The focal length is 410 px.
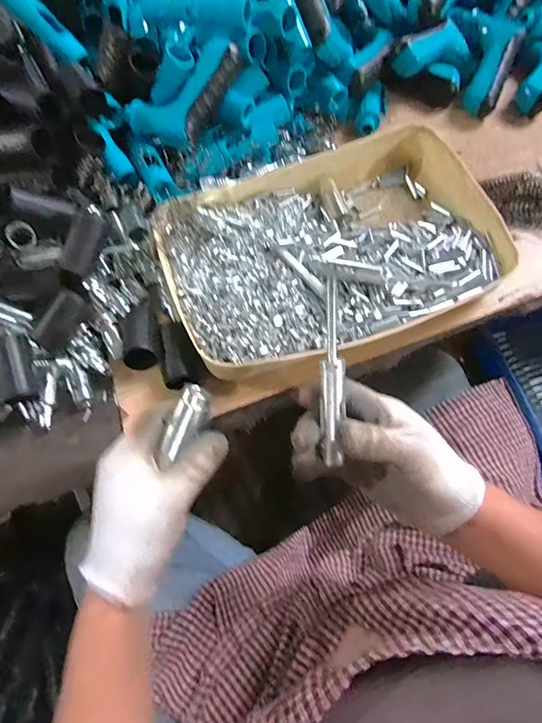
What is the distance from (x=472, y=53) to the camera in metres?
0.549

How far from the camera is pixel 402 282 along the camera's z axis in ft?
1.310

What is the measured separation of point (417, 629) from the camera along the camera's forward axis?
27.8 centimetres

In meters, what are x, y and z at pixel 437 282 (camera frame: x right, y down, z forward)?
(0.163, -0.077, 0.402)

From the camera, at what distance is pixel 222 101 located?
45.8 cm

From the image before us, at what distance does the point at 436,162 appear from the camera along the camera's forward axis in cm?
47.2

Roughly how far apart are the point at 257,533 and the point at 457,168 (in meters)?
0.721

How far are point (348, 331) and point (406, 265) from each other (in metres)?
0.107

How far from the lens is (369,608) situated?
312mm

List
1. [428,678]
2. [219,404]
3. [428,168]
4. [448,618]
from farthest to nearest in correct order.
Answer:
[428,168] > [219,404] > [448,618] > [428,678]

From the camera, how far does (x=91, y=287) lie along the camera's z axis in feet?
1.403

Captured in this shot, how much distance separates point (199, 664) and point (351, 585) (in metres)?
0.175

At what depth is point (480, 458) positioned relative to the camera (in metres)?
0.495

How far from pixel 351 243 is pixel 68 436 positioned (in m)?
0.353

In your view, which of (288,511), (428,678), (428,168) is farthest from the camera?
(288,511)

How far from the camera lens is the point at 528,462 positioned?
51.0 cm

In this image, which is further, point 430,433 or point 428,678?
point 430,433

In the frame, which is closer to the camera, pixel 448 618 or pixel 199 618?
pixel 448 618

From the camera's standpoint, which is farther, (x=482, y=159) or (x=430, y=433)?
(x=482, y=159)

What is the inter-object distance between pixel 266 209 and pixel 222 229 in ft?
0.203

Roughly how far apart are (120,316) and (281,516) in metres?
0.563

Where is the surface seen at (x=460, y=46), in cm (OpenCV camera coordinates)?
(25.1, -41.8, 55.1)

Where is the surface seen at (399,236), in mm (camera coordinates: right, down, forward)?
(142, -138, 453)
